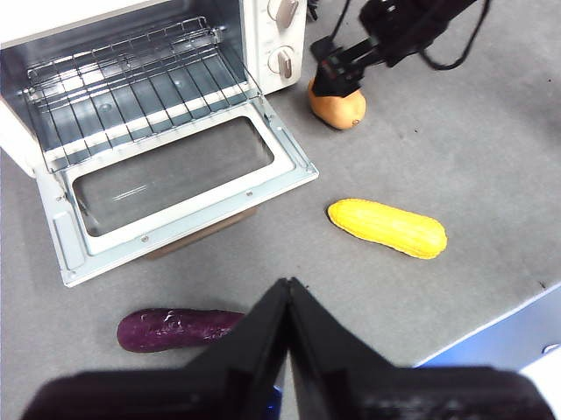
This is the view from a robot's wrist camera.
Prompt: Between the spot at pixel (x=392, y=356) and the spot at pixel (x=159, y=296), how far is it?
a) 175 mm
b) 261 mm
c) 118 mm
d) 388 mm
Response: b

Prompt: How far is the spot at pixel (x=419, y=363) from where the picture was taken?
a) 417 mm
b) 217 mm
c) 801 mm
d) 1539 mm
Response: a

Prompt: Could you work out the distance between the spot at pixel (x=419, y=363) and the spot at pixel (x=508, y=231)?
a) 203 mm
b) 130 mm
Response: a

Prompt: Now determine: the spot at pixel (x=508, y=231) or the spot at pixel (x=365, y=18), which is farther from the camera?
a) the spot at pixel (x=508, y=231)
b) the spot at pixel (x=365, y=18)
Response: a

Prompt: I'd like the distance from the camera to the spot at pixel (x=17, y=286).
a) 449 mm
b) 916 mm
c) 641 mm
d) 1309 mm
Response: a

